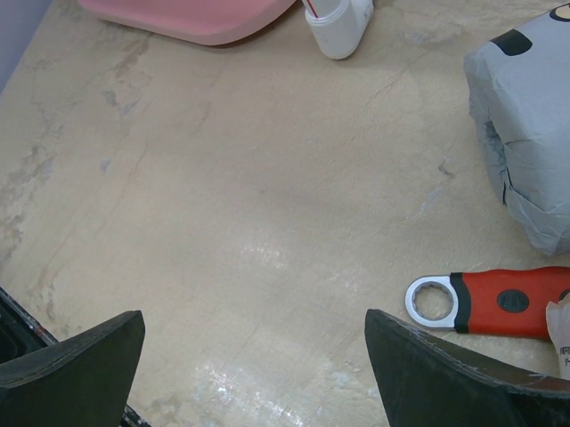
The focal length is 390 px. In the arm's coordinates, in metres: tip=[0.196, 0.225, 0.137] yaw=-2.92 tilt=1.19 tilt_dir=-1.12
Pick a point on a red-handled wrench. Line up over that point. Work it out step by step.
Red-handled wrench: pixel (500, 298)
Going straight down, the gripper lands at: (349, 339)
Error right in the image: about 0.089 m
Error up in the image: about 0.016 m
Image right, in the arm's axes = (cos(yaw), sin(yaw)) = (cos(-2.92), sin(-2.92)) = (-0.976, -0.220)
Image up, in the arm's axes = (-sin(yaw), cos(yaw)) = (0.220, -0.976)
Move = error right * image right + error up * image up = 0.089 * (-0.976, -0.220) + 0.016 * (0.220, -0.976) = (-0.083, -0.035) m
Target = tip + move = (0.196, 0.225) + (-0.083, -0.035) = (0.113, 0.190) m
Distance to move = sqrt((-0.083)^2 + (-0.035)^2) = 0.090 m
Lined up to begin with (within 0.02 m)? 0.090 >= 0.02, so no
